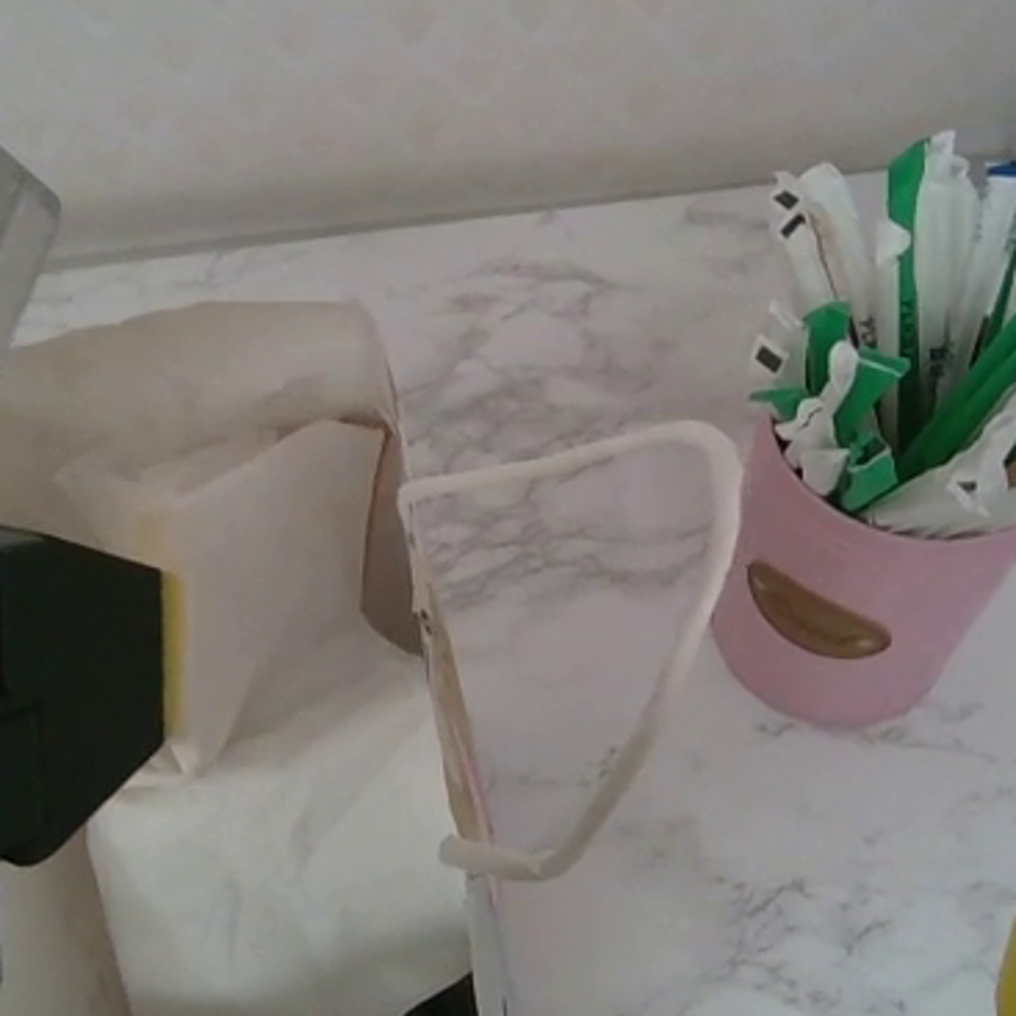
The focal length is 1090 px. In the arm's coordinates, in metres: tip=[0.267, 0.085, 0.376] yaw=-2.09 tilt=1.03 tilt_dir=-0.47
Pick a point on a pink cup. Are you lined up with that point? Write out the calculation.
Pink cup: at (842, 618)
Spot straight below the gripper: below the image
Error right in the image: about 0.115 m
Error up in the image: about 0.175 m
Image right, in the arm's axes = (cos(yaw), sin(yaw)) = (cos(-2.09), sin(-2.09)) = (-0.496, -0.868)
Image up, in the arm's axes = (-sin(yaw), cos(yaw)) = (0.868, -0.496)
Move = error right * image right + error up * image up = 0.115 * (-0.496, -0.868) + 0.175 * (0.868, -0.496) = (0.095, -0.187) m
Goal = tip + move = (0.267, 0.085) + (0.095, -0.187) = (0.362, -0.102) m
Length of the move = sqrt(0.095^2 + (-0.187)^2) = 0.210 m
Lined up (within 0.02 m)? 0.210 >= 0.02, so no
